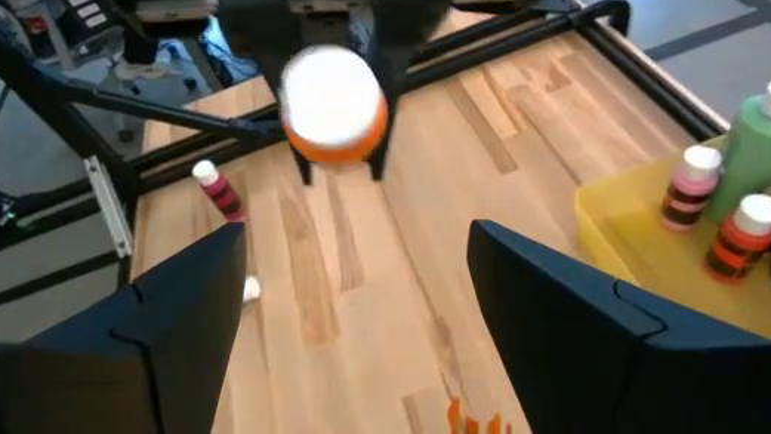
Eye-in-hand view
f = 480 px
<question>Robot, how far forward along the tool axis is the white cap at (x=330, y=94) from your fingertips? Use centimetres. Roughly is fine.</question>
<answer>Approximately 3 cm</answer>
